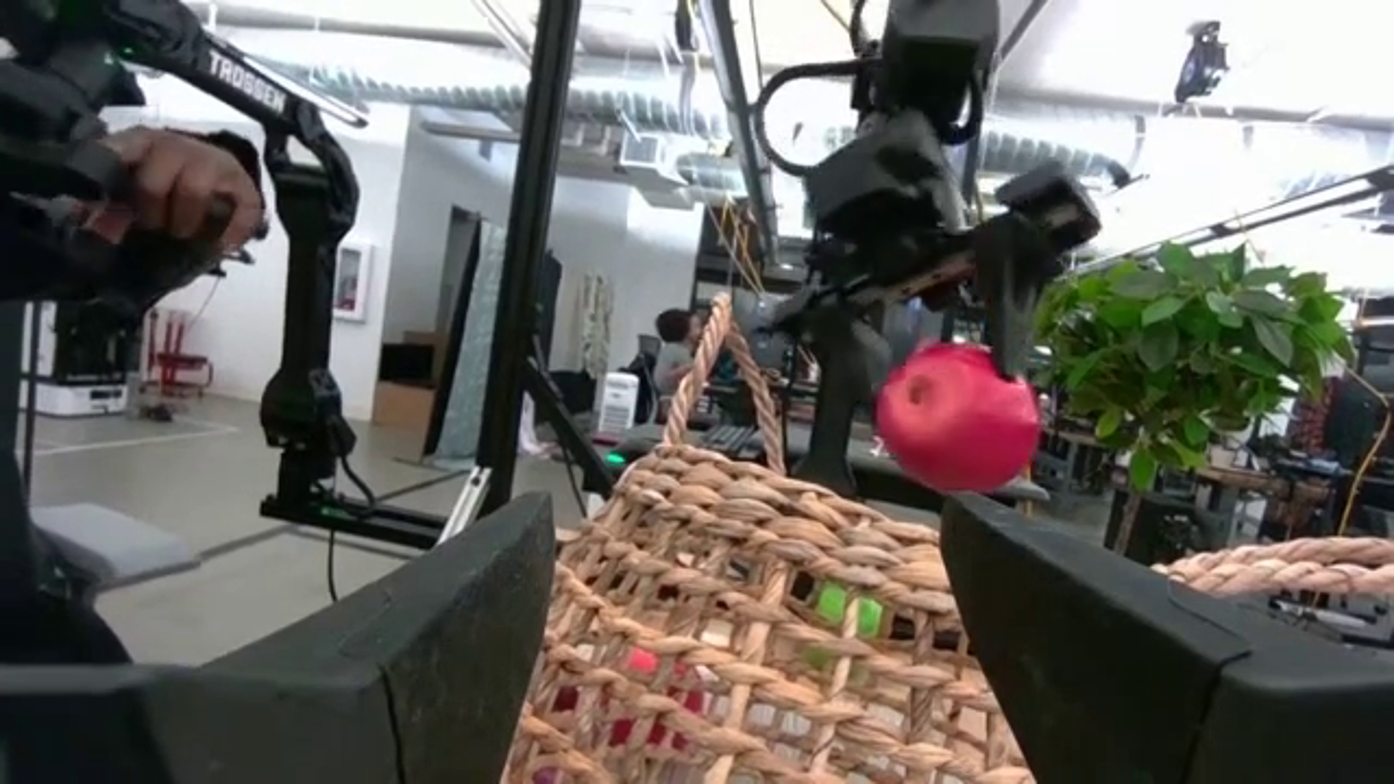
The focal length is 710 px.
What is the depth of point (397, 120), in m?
5.368
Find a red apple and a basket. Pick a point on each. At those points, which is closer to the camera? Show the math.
Red apple: pixel (955, 414), depth ≈ 34.8 cm
Basket: pixel (732, 558), depth ≈ 23.2 cm
Compare the depths: 23.2 < 34.8
Closer to the camera: basket
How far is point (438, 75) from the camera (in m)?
5.061
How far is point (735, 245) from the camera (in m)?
5.394
